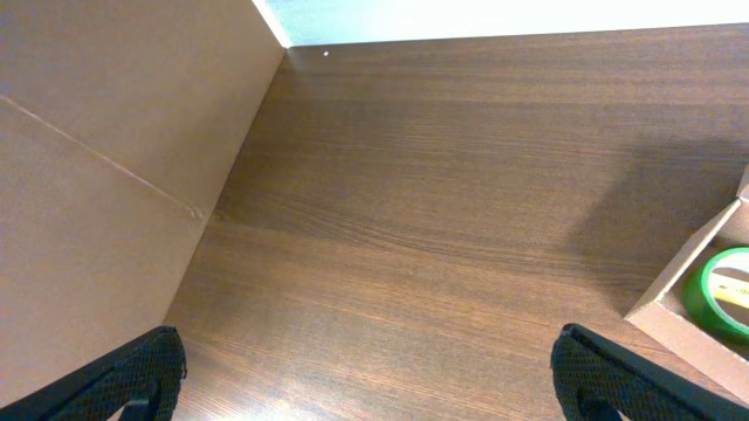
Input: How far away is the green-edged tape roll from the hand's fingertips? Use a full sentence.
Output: Distance from the claw tips to the green-edged tape roll is estimated at 17.6 inches.
